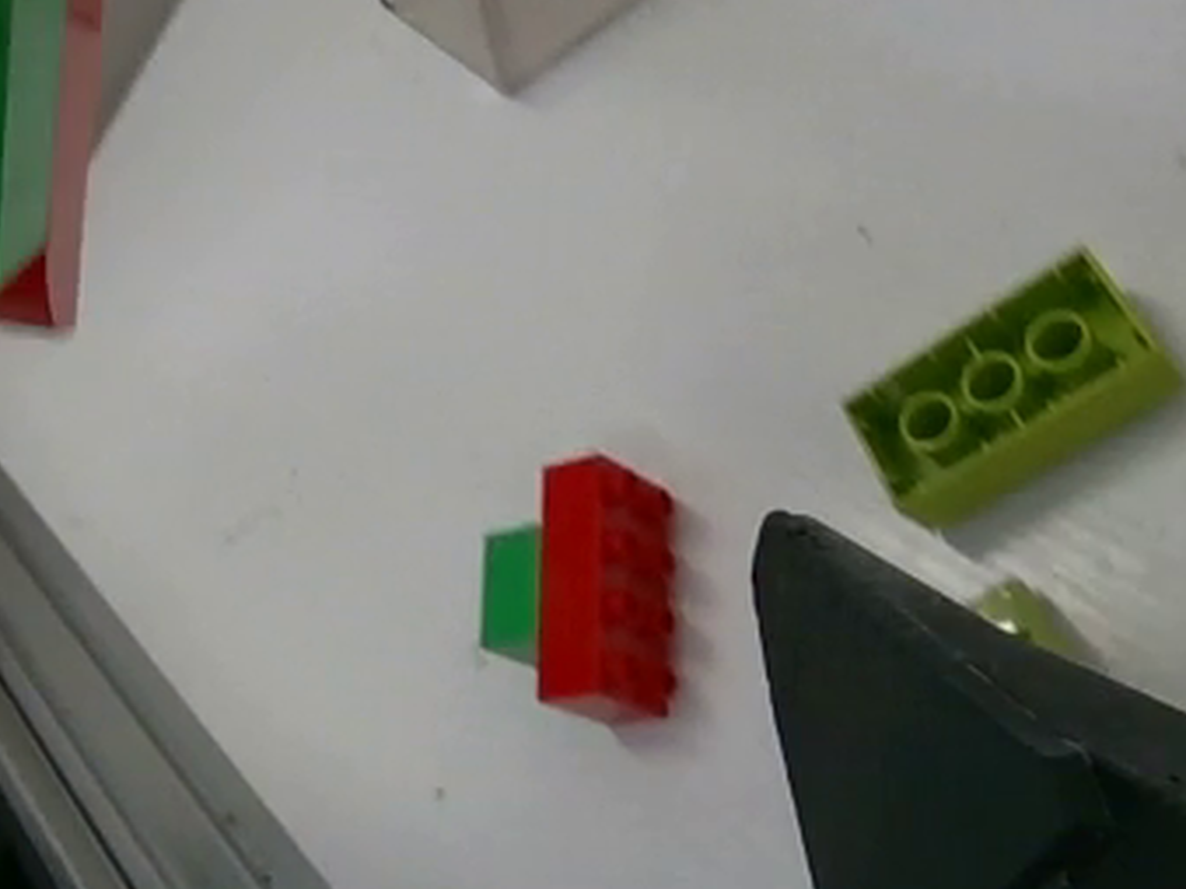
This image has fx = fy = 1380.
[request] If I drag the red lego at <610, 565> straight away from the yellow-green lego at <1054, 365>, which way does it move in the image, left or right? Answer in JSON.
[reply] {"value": "left"}
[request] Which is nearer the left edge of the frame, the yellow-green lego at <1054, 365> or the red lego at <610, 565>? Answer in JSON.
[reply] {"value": "the red lego"}
